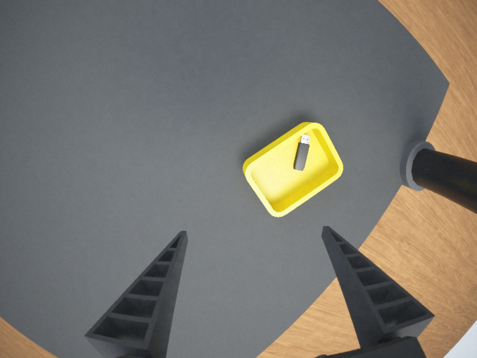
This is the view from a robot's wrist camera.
From the end effector fingertips to the spot at pixel column 210, row 267 it is 24 cm.
From the end effector fingertips to the tray at column 283, row 174 it is 19 cm.
From the end effector fingertips to the USB stick at column 301, row 153 it is 20 cm.
From the end effector fingertips to the spot at pixel column 58, row 9 it is 44 cm.
From the end effector fingertips to the spot at pixel column 131, row 165 it is 24 cm.
